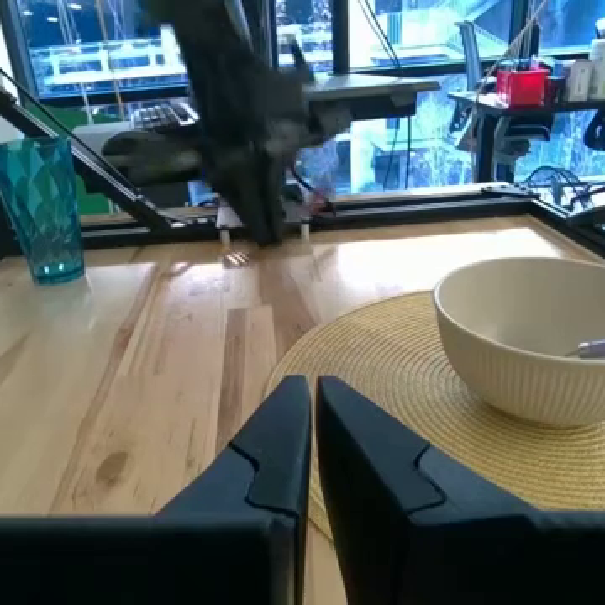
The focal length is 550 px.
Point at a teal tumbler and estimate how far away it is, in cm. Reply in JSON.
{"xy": [32, 170], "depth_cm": 58.9}
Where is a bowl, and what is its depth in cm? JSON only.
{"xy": [521, 308], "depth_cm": 41.3}
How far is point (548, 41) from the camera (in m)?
3.310
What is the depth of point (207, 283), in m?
0.609
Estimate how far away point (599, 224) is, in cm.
65.7
